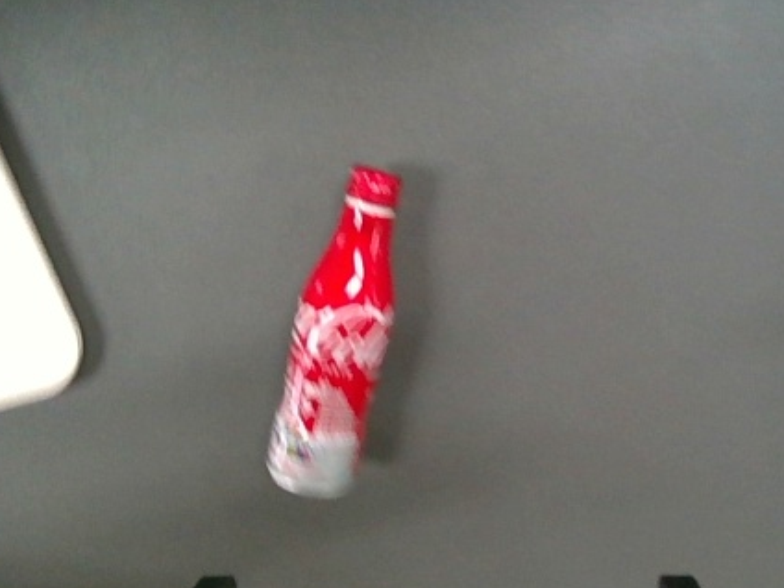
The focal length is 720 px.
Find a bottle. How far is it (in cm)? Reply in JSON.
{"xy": [348, 302], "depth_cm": 37.6}
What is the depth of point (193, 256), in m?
0.419
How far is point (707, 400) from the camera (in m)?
0.447
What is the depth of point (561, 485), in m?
0.463
